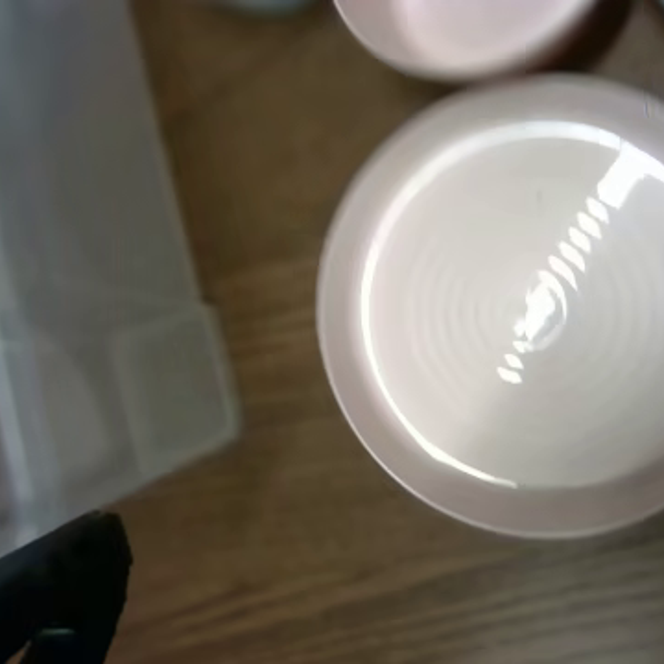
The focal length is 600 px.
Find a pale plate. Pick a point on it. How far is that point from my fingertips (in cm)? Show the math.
Where the fingertips would meet: pixel (401, 549), depth ≈ 9.5 cm
Pale plate: pixel (548, 279), depth ≈ 25.8 cm
Ahead = object depth − fingertip depth = 25.8 − 9.5 = 16.3 cm
Right of the fingertips ≈ 6.3 cm
Down from the fingertips ≈ -5.6 cm
Total distance = √(ahead² + right² + down²) = √(16.3² + 6.3² + (-5.6)²) = 18.4 cm
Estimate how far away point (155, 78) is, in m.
0.335
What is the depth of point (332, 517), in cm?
30.2
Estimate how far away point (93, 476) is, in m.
0.358
